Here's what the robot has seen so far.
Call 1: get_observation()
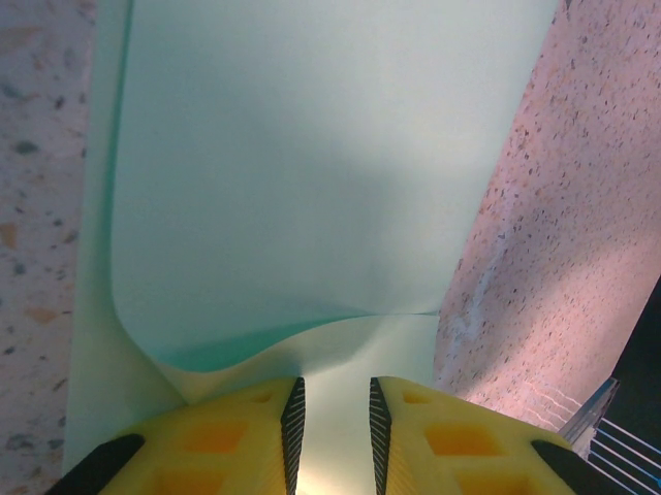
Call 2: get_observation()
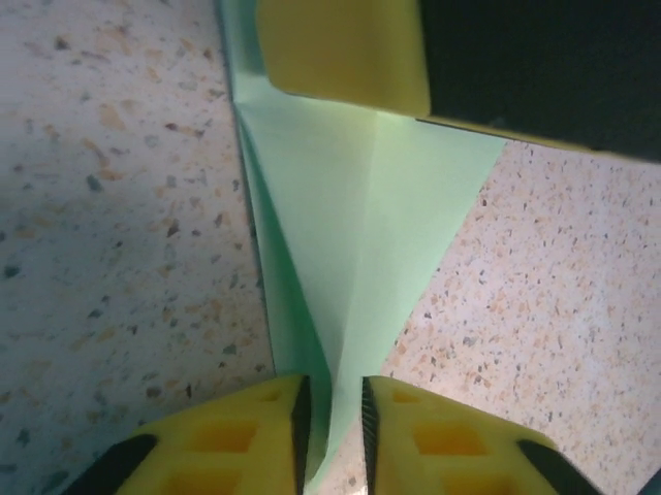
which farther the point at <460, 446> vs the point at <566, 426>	point at <566, 426>
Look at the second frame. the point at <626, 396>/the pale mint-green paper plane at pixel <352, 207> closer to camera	pale mint-green paper plane at pixel <352, 207>
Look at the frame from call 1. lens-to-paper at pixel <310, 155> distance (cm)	7
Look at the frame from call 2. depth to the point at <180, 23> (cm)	8
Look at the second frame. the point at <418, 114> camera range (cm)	5
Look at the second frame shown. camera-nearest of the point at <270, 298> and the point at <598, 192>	point at <270, 298>
